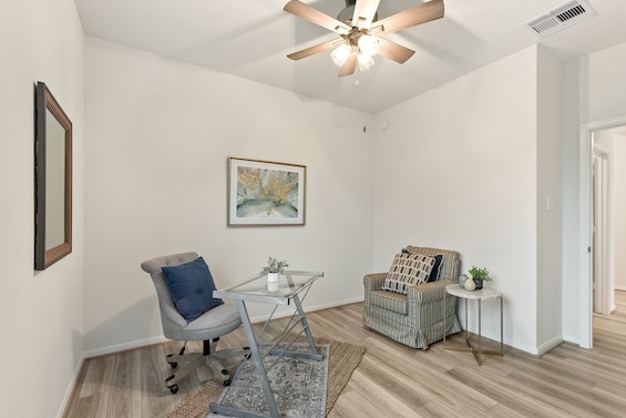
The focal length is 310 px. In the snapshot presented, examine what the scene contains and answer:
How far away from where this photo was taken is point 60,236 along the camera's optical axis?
192 centimetres

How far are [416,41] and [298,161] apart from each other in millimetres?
1832

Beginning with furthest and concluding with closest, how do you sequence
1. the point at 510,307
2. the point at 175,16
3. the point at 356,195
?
1. the point at 356,195
2. the point at 510,307
3. the point at 175,16

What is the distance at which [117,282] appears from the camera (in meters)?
2.81

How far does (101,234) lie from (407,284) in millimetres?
2922

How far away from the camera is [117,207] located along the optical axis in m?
2.83

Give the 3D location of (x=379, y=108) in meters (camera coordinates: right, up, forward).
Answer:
(0.95, 1.42, 4.35)

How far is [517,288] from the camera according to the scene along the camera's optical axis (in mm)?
2848

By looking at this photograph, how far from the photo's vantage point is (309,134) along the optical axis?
158 inches

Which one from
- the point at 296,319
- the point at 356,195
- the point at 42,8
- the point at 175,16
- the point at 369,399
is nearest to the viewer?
the point at 42,8

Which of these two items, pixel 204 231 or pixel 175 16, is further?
pixel 204 231

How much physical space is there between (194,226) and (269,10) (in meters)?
2.09

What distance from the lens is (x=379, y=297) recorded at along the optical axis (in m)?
3.15

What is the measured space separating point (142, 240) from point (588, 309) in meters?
4.29

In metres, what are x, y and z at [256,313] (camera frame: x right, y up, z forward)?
(-0.66, -1.22, 3.56)

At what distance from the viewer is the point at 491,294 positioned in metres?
2.65

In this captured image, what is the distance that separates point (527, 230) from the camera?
2784mm

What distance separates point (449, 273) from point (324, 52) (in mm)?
2592

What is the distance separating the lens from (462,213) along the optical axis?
3354mm

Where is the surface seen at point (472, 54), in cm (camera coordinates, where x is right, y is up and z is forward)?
(152, 146, 291)

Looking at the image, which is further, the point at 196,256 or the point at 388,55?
the point at 196,256

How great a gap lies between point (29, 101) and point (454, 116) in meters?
3.56
